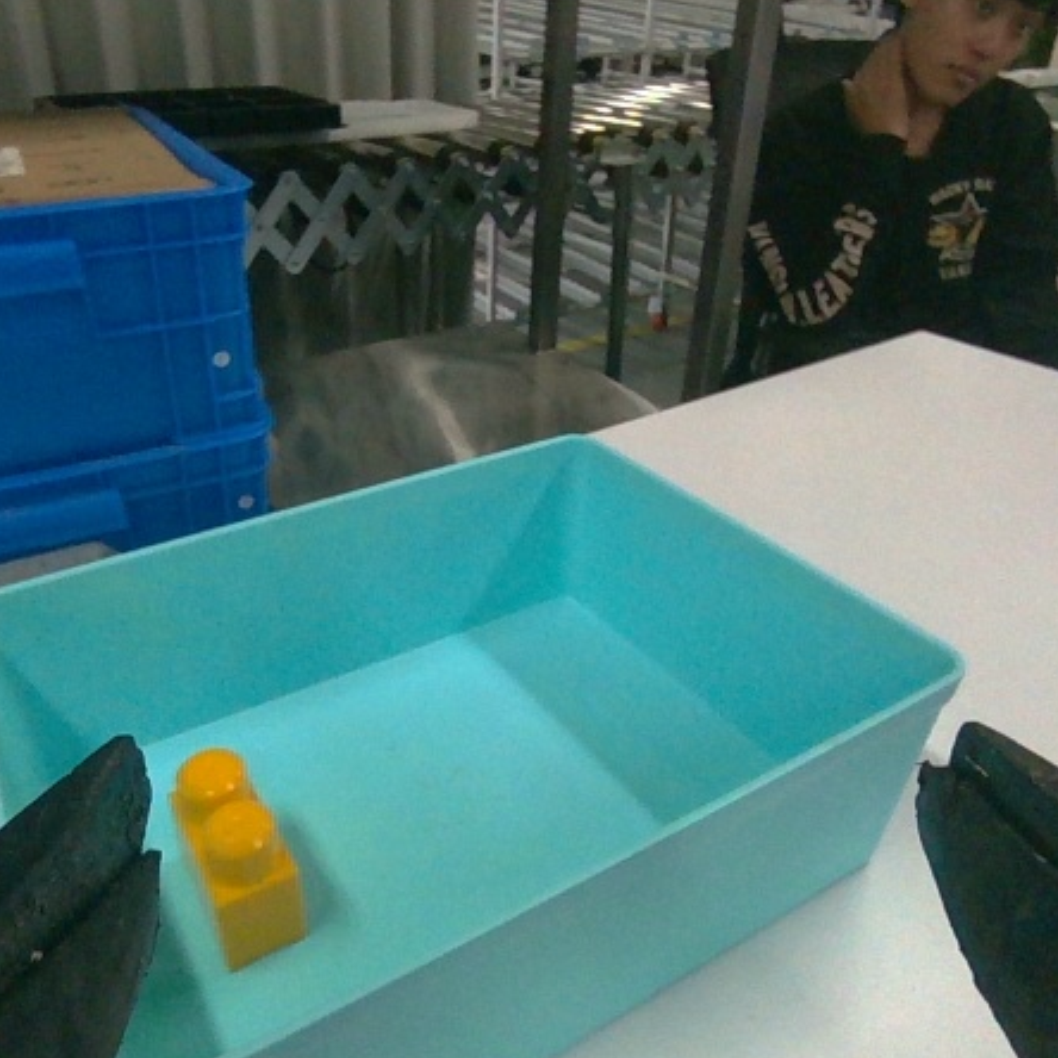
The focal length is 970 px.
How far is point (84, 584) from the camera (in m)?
0.407
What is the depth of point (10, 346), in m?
0.558
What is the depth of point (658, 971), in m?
0.330
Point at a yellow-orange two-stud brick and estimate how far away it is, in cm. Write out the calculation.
Position in the image: (241, 878)
Endpoints: (203, 749), (273, 949)
Apparent size = √((273 − 203)² + (949 − 749)²) = 212 px
True size ≈ 7.7 cm
Distance from the camera = focal length × true size / apparent size = 970 × 7.7 / 212 = 35.2 cm
